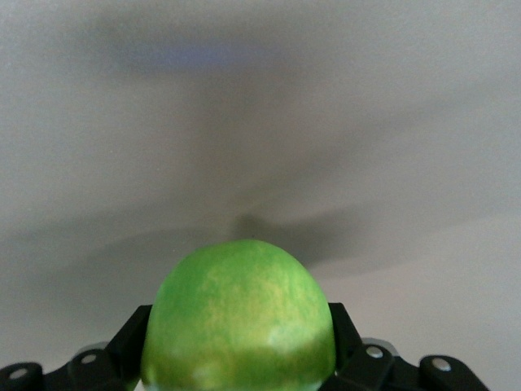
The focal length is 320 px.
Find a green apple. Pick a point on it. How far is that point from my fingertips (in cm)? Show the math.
Where the fingertips would meet: at (241, 311), depth ≈ 16.4 cm
Green apple: at (241, 322), depth ≈ 10.9 cm
Forward = object depth - fingertip depth = 10.9 - 16.4 = -5.5 cm
Right of the fingertips ≈ 0.4 cm
Down from the fingertips ≈ -1.6 cm
Distance = sqrt(forward^2 + right^2 + down^2) = sqrt((-5.5)^2 + 0.4^2 + (-1.6)^2) = 5.7 cm
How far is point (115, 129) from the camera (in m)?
0.14
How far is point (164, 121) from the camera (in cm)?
13.9
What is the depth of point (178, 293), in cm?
11.9
